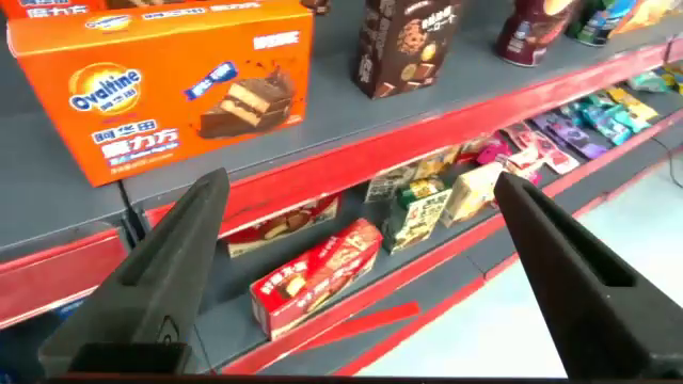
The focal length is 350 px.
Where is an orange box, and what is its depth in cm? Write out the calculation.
Location: (159, 85)
Edges: (39, 100), (308, 82)
Size in pixels = sqrt((308 - 39)^2 + (100 - 82)^2) = 270 px
True size: about 17.0 cm
Depth = focal length * true size / size in pixels = 350 * 17.0 / 270 = 22.0 cm
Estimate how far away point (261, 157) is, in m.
0.277
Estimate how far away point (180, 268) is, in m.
0.083
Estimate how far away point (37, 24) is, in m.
0.191
